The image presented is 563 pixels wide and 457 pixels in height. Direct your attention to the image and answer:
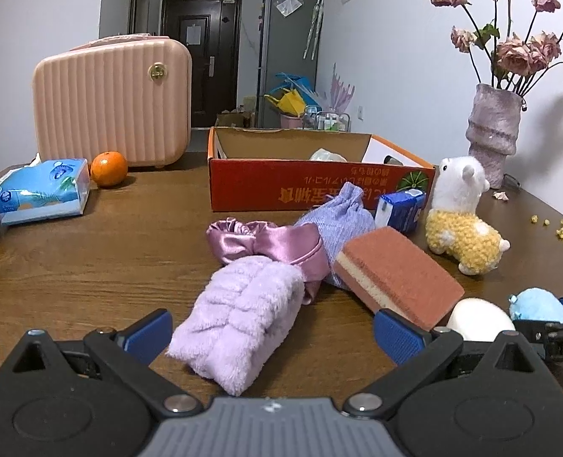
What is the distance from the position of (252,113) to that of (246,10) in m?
1.66

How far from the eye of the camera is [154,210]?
1.287 ft

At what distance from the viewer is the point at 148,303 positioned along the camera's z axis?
240 millimetres

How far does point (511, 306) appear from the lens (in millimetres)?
232

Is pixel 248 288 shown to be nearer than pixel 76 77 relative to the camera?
Yes

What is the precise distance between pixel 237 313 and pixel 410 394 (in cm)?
13.4

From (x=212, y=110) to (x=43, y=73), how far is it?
4.46 metres

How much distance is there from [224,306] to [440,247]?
0.26 meters

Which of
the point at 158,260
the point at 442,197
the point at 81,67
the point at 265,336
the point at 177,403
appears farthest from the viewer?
the point at 81,67

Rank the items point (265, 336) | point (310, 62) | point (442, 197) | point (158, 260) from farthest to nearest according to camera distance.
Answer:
1. point (310, 62)
2. point (442, 197)
3. point (158, 260)
4. point (265, 336)

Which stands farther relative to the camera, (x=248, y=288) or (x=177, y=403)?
(x=248, y=288)

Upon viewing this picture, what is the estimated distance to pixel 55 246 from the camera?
29.5 centimetres

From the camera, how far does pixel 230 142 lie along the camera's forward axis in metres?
0.57

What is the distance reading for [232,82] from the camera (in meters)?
4.36

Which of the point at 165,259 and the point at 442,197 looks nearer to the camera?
the point at 165,259

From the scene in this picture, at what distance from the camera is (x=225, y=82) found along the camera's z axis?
434.9 centimetres

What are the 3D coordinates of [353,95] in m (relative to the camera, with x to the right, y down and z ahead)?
(0.494, -0.904, 1.985)

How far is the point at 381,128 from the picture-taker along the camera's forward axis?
1.63 m

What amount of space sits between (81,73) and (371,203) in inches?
20.45

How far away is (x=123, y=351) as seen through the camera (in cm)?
7.7

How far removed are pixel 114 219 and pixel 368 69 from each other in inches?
72.60

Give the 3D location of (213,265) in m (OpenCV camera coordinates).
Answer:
(-0.065, 0.035, 0.297)

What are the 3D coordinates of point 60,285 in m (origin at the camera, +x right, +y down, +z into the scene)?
(-0.208, 0.053, 0.242)
